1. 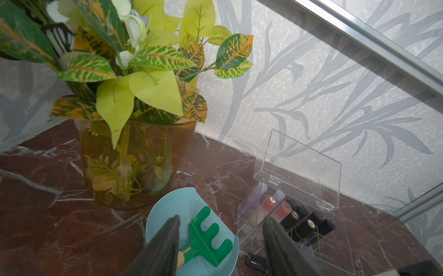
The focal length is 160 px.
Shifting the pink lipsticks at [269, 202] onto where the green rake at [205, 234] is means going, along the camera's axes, 10.4 centimeters to the left, 4.4 centimeters down and 0.8 centimeters back.
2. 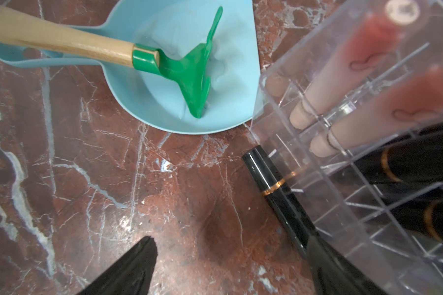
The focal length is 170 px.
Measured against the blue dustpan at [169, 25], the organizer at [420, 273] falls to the right in the image.
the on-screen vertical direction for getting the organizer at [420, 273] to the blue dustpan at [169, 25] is up
